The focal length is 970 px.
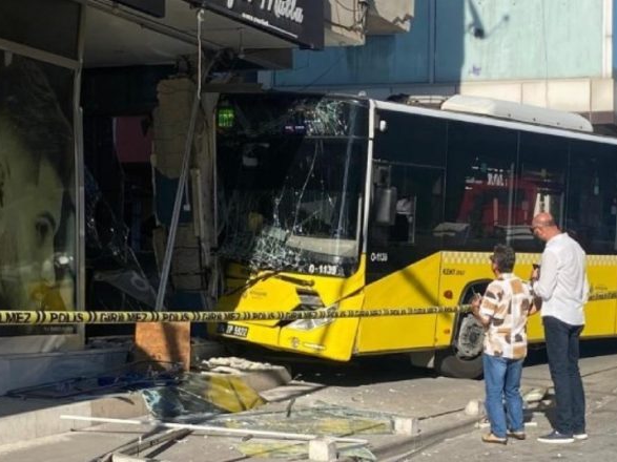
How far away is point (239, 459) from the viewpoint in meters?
7.49

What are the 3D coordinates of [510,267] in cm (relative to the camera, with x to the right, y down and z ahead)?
(176, 32, 840)

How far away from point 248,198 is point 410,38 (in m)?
12.3

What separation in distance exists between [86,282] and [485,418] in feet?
17.8

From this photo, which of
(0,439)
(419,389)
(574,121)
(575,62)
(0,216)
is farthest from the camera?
(575,62)

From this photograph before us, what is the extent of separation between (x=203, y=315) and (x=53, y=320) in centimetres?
184

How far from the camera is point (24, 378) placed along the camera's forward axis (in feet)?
29.8

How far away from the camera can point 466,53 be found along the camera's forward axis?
22302 millimetres

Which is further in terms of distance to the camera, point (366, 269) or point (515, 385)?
point (366, 269)

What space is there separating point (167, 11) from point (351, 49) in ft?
42.3

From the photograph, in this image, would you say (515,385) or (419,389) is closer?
(515,385)

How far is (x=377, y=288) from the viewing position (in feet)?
35.8

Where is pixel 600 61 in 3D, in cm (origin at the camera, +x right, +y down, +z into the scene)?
(633, -368, 2087)

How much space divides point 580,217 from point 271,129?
5.12 m

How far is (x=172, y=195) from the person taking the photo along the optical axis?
12.1 metres

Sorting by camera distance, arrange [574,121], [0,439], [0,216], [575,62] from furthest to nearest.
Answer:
[575,62] → [574,121] → [0,216] → [0,439]

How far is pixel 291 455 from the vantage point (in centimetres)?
765

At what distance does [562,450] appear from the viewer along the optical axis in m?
8.49

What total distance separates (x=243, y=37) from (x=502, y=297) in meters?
5.12

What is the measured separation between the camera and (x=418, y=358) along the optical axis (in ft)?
40.3

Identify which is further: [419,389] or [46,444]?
[419,389]

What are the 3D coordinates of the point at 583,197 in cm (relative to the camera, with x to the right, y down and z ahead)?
(399, -48, 1396)

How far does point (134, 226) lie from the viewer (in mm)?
12666
